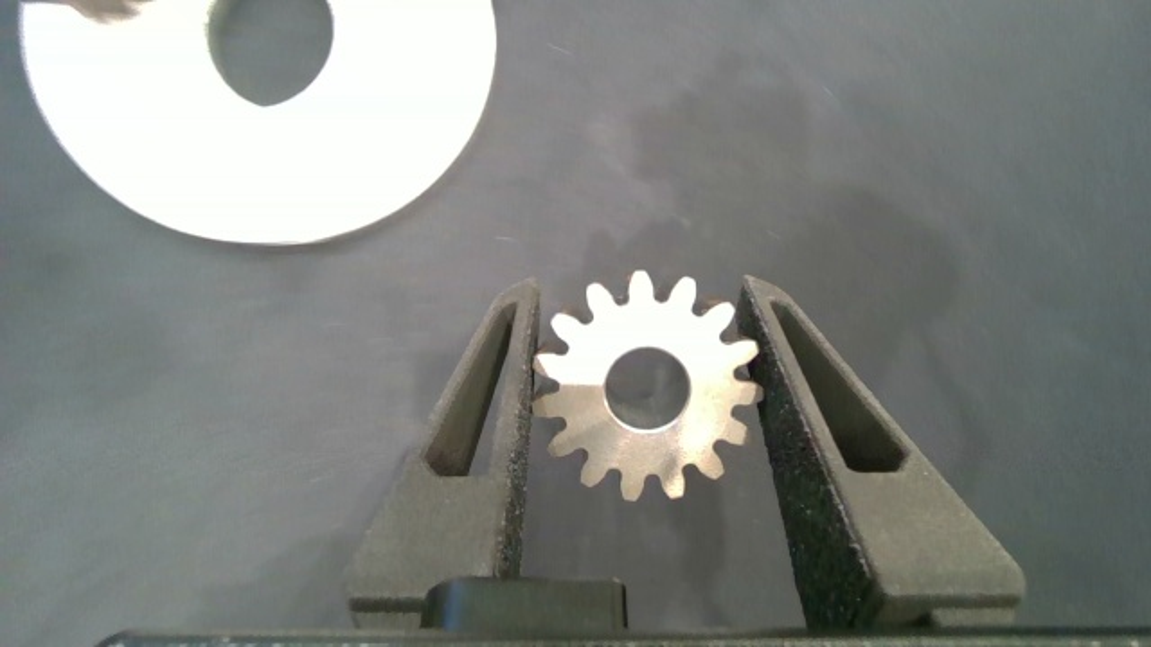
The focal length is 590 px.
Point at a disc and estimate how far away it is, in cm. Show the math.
Position in the image: (360, 146)
Endpoints: (45, 122), (477, 122)
Size in pixels = 477 - 45 = 432 px
True size ~ 13.6 cm
Depth = focal length * true size / size in pixels = 590 * 13.6 / 432 = 18.6 cm
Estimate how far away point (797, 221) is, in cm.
20.7
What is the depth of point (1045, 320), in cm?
21.2
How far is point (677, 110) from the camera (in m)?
0.20
